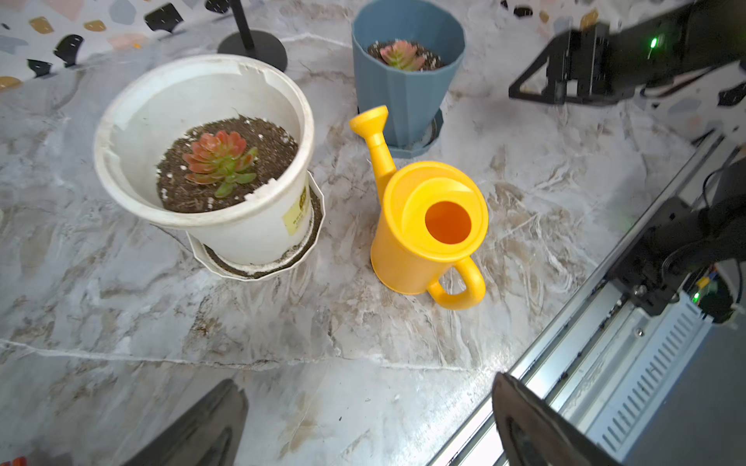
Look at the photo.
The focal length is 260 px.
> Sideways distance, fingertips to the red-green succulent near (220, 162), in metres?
left by 0.13 m
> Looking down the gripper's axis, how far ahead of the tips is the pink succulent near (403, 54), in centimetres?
32 cm
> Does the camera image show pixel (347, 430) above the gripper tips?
no
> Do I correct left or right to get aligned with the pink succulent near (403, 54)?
right
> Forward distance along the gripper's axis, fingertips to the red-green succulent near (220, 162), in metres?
0.18 m
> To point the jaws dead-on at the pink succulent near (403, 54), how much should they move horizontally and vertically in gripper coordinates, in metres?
right by 0.04 m, then up by 0.14 m
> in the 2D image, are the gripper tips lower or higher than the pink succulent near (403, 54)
lower
